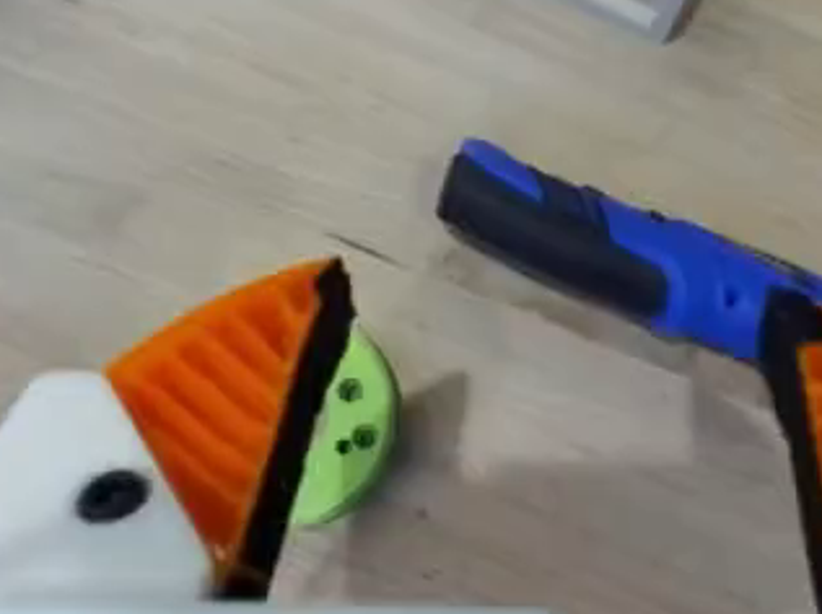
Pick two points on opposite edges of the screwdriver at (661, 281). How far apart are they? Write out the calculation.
Physical size: about 4.7 cm
Opposite edges: (644, 326), (687, 220)
Apparent size = sqrt((687 - 644)^2 + (326 - 220)^2) = 114 px
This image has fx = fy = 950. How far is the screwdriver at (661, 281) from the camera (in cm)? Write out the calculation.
Depth = focal length * physical size / apparent size = 950 * 4.7 / 114 = 39.2 cm
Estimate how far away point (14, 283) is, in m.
0.391
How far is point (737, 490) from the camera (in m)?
0.397
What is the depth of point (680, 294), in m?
0.370
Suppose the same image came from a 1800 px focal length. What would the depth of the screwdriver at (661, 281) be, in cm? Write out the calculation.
Depth = focal length * physical size / apparent size = 1800 * 4.7 / 114 = 74.2 cm
